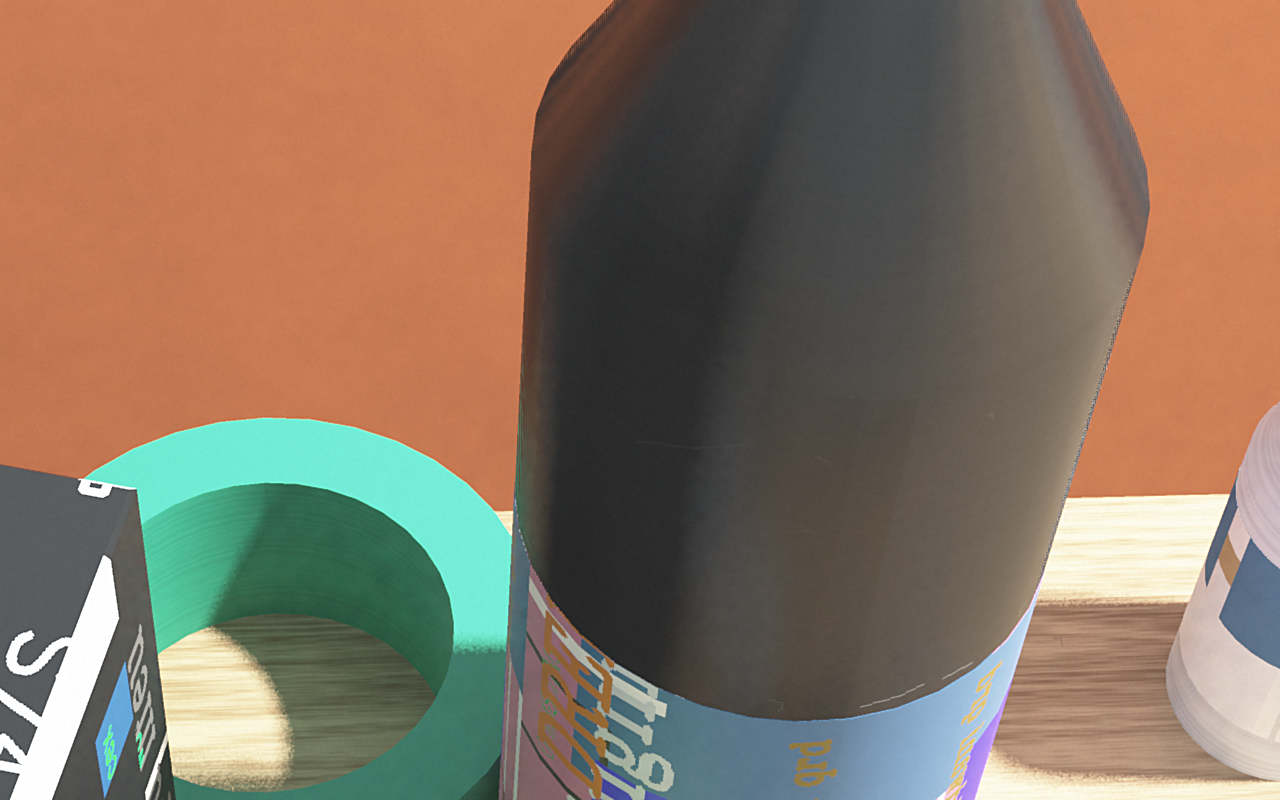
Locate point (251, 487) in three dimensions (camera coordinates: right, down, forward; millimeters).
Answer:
(-82, 19, 573)

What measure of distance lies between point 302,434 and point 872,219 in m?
0.258

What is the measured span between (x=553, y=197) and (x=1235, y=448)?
0.779 metres

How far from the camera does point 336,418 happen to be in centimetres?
104.7

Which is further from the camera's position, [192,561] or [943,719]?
[192,561]

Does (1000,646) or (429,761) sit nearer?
(1000,646)

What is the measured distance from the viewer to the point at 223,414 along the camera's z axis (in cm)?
104.0

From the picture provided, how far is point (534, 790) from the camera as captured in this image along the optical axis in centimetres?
47.3

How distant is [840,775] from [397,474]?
0.174m

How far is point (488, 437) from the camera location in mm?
1063

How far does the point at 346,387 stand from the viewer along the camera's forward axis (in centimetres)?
103.3

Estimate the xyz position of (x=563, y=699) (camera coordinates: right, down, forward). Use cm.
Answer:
(-1.2, 4.9, 44.2)

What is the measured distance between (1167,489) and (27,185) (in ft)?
1.585

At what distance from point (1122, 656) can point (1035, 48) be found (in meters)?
0.295

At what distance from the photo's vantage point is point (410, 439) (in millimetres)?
1060

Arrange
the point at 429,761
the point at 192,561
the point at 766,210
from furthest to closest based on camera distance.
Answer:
the point at 192,561 → the point at 429,761 → the point at 766,210

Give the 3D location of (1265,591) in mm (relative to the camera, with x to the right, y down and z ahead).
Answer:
(129, 39, 558)

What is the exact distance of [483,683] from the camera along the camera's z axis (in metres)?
0.544

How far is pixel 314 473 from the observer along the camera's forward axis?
575mm

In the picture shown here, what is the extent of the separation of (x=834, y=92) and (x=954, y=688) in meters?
0.121

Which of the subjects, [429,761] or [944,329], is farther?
[429,761]

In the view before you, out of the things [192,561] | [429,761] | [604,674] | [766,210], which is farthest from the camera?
[192,561]

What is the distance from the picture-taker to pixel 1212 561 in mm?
578
